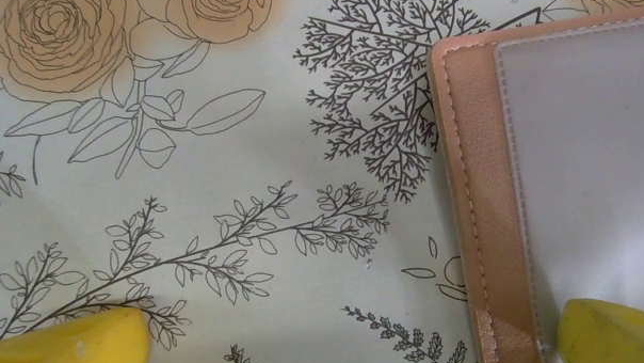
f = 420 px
How far in front of the end effector tip, along its axis, is the wallet at (560,113)? Report lengths in mm. A rough figure will do.
24 millimetres.

The wallet at (560,113) relative to the end effector axis, up/down, as seen from the wrist camera? Report lengths in mm. A rough figure will do.
Up by 42 millimetres.

Could you tell me how far to the left or right the wallet at (560,113) is from the fingers? Report lengths in mm. A rough figure will do.
Right by 48 millimetres.

